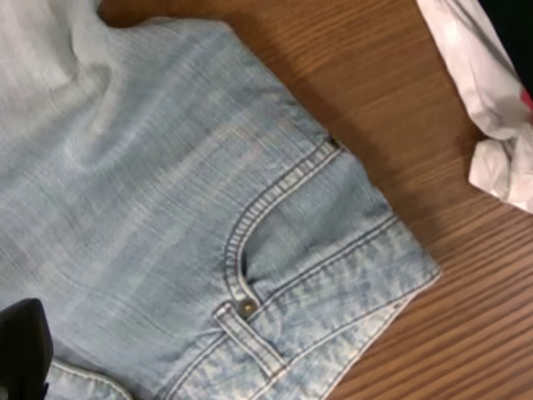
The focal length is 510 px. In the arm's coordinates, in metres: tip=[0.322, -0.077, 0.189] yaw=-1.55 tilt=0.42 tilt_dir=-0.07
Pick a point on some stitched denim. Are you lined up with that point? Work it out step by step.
Stitched denim: at (77, 163)
Spot straight below the gripper: (291, 197)
Gap right in the picture ~ -0.124 m
Gap up in the picture ~ 0.019 m
Picture right, in the arm's axes = (cos(yaw), sin(yaw)) = (cos(-1.55), sin(-1.55)) = (0.021, -1.000)
Picture up, in the arm's axes = (-sin(yaw), cos(yaw)) = (1.000, 0.021)
Move = gap right * picture right + gap up * picture up = -0.124 * (0.021, -1.000) + 0.019 * (1.000, 0.021) = (0.016, 0.124) m
Goal = tip + move = (0.322, -0.077) + (0.016, 0.124) = (0.338, 0.047) m
Length of the move = sqrt(0.016**2 + 0.124**2) = 0.125 m
Lined up (within 0.02 m)? 0.125 >= 0.02, so no
